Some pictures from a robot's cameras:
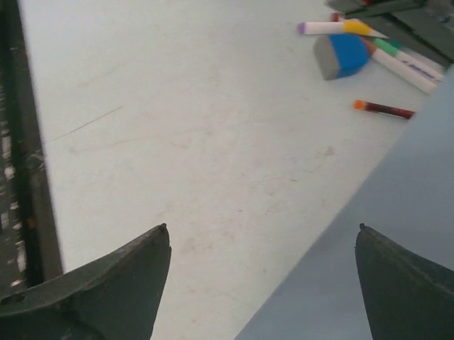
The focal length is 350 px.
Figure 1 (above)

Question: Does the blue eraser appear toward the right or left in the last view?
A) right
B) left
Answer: A

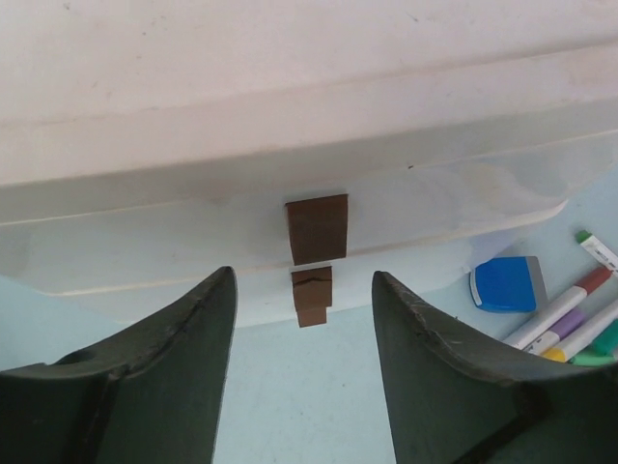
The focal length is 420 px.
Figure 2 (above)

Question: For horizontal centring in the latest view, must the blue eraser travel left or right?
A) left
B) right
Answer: A

